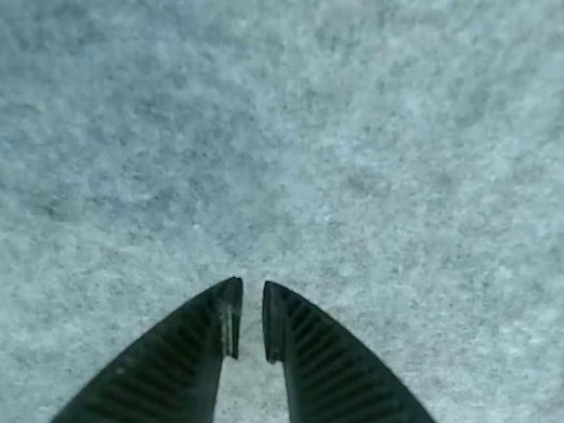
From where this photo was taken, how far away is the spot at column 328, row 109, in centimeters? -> 11.6
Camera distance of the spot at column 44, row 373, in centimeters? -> 15.5
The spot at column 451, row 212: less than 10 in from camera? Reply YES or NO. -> YES
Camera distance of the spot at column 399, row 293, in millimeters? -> 137
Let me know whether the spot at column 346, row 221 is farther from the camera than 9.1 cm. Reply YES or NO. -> YES
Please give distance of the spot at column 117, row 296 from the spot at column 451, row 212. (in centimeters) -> 9.6
